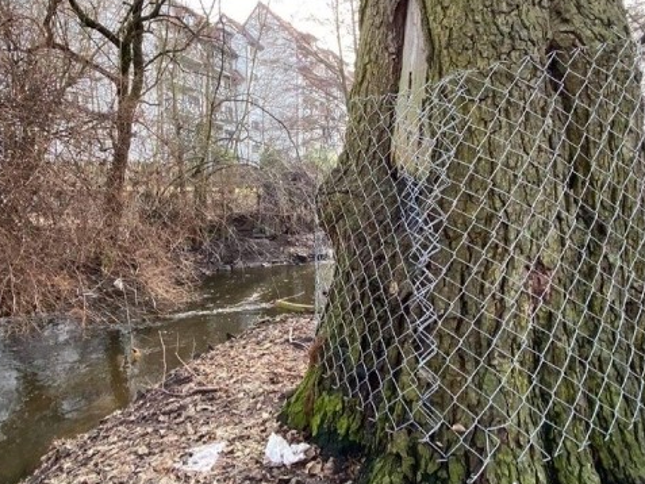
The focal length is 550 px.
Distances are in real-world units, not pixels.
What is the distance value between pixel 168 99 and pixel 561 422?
39.1 ft

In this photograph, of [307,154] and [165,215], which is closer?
[165,215]

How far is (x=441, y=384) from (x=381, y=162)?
880 millimetres

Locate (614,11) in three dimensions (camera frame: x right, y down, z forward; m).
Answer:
(1.10, -0.88, 2.12)

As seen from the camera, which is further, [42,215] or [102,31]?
[102,31]

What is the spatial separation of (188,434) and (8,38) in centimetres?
582

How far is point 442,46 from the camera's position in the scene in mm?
2011

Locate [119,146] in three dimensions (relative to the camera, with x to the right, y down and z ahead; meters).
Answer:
(-3.00, -1.41, 7.82)

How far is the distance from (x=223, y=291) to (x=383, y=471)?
25.9ft

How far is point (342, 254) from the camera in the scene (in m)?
2.32

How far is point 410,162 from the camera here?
82.7 inches

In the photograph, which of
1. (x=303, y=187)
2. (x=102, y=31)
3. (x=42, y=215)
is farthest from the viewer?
(x=303, y=187)

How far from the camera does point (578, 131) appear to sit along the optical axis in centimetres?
207

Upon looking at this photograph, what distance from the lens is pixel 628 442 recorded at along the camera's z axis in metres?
2.00

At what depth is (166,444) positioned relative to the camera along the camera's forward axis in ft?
9.95

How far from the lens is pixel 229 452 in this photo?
258cm

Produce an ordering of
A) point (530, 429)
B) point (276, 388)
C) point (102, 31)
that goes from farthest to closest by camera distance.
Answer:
point (102, 31) → point (276, 388) → point (530, 429)

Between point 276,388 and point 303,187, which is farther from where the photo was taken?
point 303,187

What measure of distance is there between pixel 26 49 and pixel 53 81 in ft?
1.66

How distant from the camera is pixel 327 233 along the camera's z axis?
7.89 feet

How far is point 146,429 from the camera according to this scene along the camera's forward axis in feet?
11.2

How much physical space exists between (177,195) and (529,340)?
8826 mm

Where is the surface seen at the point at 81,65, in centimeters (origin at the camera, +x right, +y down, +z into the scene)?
(-364, -266, 790)
